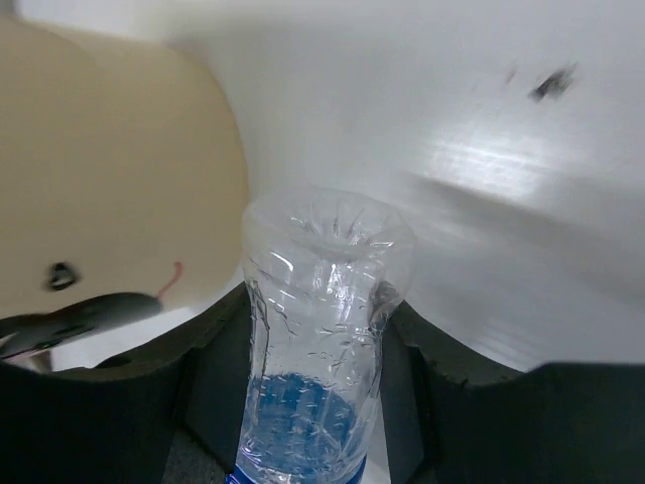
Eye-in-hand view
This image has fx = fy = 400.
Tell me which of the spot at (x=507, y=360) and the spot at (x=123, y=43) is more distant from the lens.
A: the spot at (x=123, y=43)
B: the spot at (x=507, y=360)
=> A
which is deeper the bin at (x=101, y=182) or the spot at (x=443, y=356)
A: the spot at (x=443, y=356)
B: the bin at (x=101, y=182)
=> B
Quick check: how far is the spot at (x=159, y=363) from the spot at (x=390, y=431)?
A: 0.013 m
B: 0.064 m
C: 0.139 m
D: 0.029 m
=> B
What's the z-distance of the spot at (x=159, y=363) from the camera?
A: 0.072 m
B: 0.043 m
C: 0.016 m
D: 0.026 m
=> A
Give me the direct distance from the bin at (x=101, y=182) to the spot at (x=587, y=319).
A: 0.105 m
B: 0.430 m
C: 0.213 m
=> C
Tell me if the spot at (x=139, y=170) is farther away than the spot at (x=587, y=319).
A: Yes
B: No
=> A
